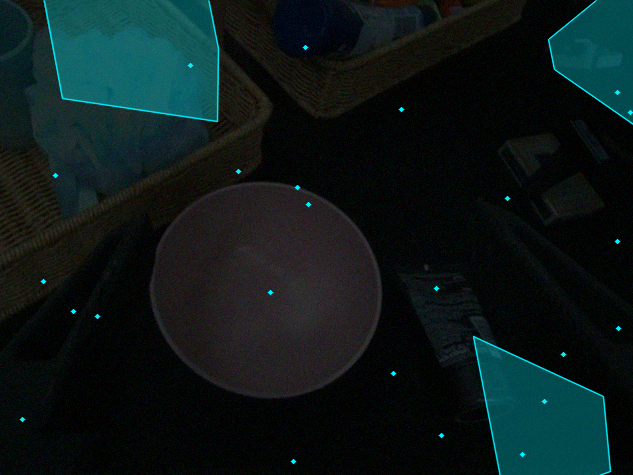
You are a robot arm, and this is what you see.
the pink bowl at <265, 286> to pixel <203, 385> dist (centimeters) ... 8.6
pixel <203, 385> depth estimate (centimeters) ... 29.6
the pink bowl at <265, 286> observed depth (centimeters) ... 33.2
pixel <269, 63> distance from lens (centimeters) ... 45.5
